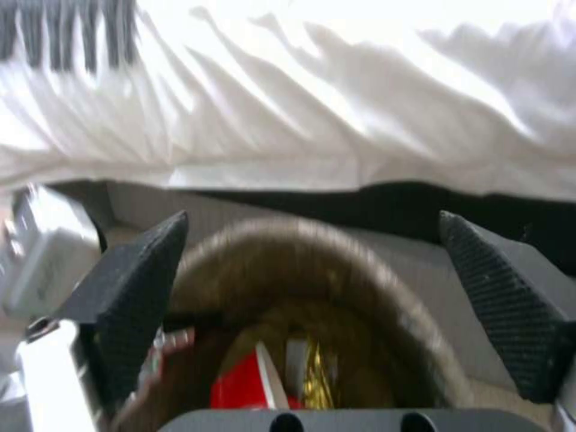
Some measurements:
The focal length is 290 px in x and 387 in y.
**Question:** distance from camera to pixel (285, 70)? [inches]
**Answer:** 15.7

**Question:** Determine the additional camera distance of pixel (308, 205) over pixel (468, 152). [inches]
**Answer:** 8.4

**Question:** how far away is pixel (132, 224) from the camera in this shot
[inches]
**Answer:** 35.8

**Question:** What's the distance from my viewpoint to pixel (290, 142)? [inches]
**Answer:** 17.5

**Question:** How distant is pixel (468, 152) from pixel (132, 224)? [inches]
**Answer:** 35.7

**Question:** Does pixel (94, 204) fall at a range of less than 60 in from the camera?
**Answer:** Yep.

